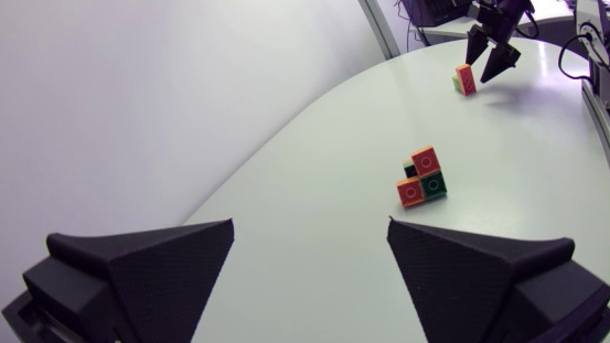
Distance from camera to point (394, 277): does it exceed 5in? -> Yes.
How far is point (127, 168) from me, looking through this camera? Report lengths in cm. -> About 55.3cm.
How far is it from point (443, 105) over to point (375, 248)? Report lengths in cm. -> About 35.5cm.
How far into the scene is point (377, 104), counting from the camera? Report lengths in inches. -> About 24.7in.
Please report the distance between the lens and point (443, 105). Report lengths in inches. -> About 18.1in.
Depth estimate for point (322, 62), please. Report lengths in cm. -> About 98.9cm.
